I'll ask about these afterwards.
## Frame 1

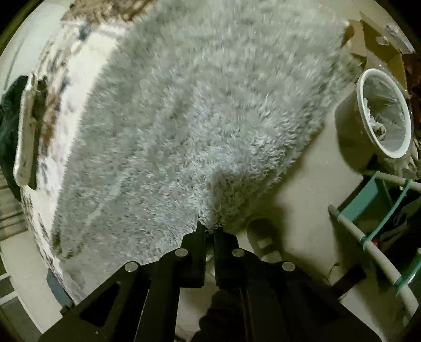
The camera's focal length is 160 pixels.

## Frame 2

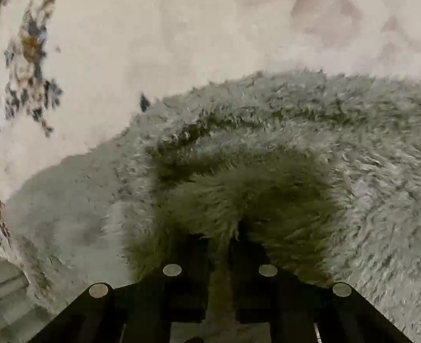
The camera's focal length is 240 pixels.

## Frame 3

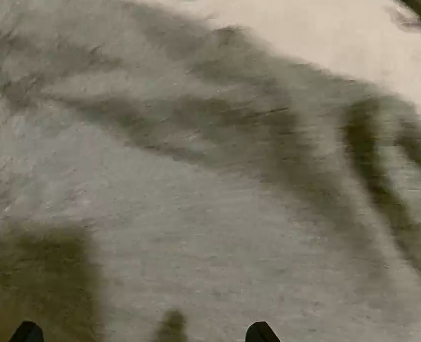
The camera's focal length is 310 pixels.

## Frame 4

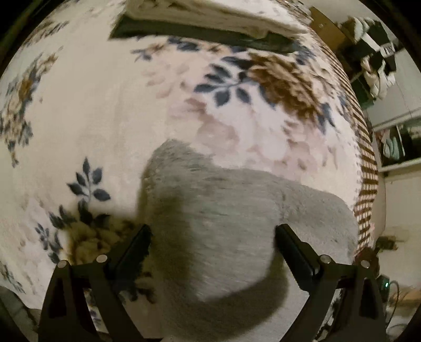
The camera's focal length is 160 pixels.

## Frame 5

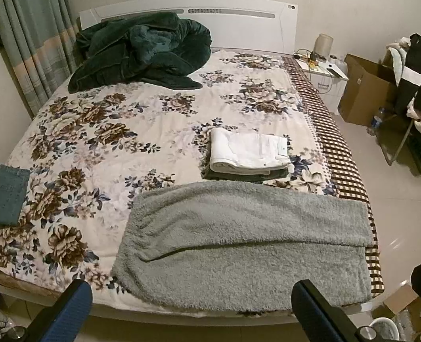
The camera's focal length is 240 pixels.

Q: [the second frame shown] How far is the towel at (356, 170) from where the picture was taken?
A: Roughly 126 millimetres.
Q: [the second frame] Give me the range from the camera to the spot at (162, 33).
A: The camera is 177 millimetres from the spot at (162, 33).
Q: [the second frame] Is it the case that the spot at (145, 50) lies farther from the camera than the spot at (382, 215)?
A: Yes
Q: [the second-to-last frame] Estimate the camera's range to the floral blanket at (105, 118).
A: Around 155 millimetres.
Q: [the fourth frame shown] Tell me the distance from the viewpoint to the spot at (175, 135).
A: Approximately 179 millimetres.
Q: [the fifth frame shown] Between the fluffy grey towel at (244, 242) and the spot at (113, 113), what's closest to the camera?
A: The fluffy grey towel at (244, 242), I think.
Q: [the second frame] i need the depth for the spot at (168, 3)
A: Its depth is about 171 millimetres.
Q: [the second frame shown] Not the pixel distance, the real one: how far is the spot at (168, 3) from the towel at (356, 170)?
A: I'd say 199 millimetres.
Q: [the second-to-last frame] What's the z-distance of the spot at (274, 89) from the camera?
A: It's about 217 millimetres away.
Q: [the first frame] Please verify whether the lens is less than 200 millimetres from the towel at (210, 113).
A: Yes
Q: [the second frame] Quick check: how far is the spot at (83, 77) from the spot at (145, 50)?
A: I'd say 88 millimetres.
